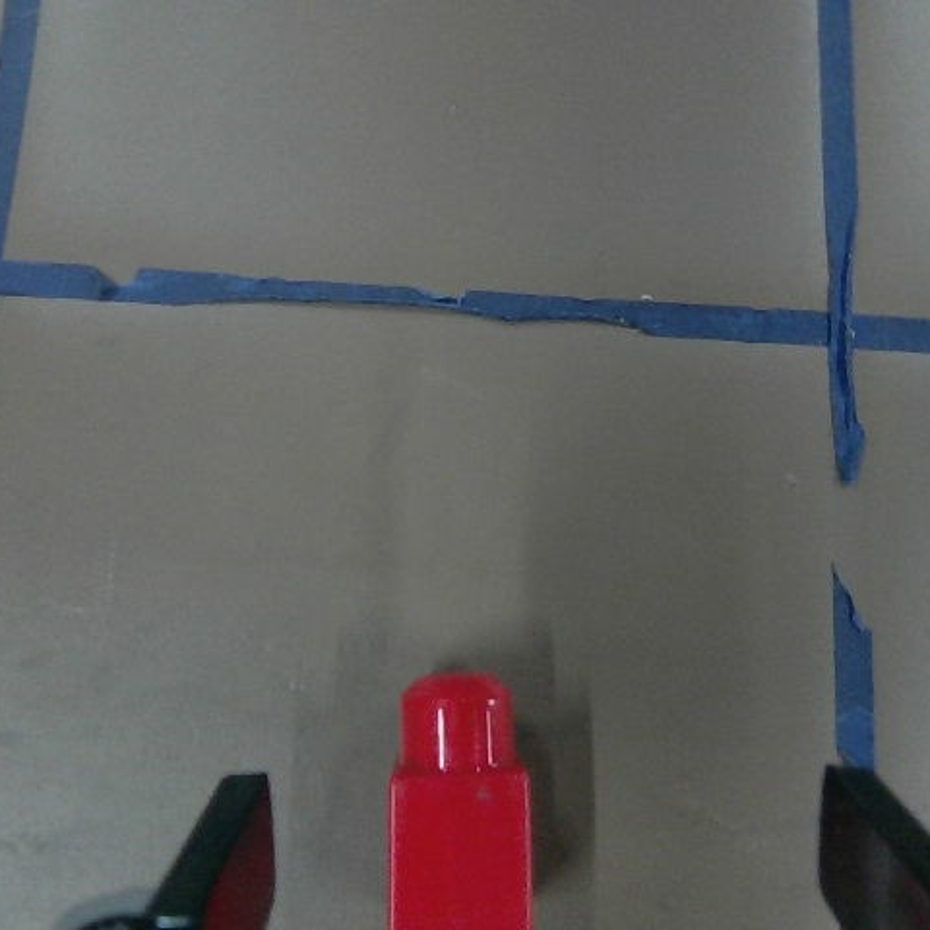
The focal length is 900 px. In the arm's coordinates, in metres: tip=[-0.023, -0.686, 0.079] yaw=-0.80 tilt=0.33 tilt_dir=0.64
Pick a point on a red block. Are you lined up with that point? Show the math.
Red block: pixel (460, 789)
Where the gripper would land: (518, 761)
Offset right in the image: about -0.013 m
Offset up in the image: about -0.005 m
Image right, in the arm's axes = (cos(yaw), sin(yaw)) = (cos(-0.80), sin(-0.80)) = (0.697, -0.717)
Image up, in the arm's axes = (-sin(yaw), cos(yaw)) = (0.717, 0.697)
Move = offset right * image right + offset up * image up = -0.013 * (0.697, -0.717) + (-0.005) * (0.717, 0.697) = (-0.013, 0.006) m
Target = tip + move = (-0.023, -0.686) + (-0.013, 0.006) = (-0.036, -0.680) m
Distance to move = sqrt((-0.013)^2 + 0.006^2) = 0.014 m
Lined up (within 0.02 m)? 0.014 < 0.02, so yes
